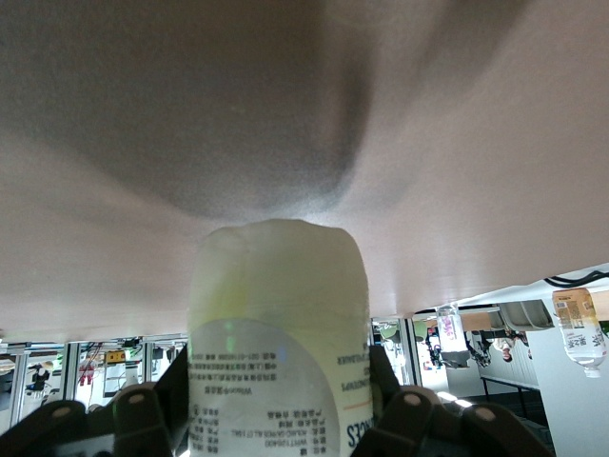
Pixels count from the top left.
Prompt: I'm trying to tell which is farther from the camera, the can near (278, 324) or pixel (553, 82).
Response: Probably the can near (278, 324).

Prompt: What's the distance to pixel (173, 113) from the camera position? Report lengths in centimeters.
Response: Pixel (173, 113) sits about 9.3 centimeters away.

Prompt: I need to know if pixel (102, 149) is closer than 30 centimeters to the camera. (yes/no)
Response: yes

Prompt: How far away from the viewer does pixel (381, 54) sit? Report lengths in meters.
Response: I'd estimate 0.080 meters.

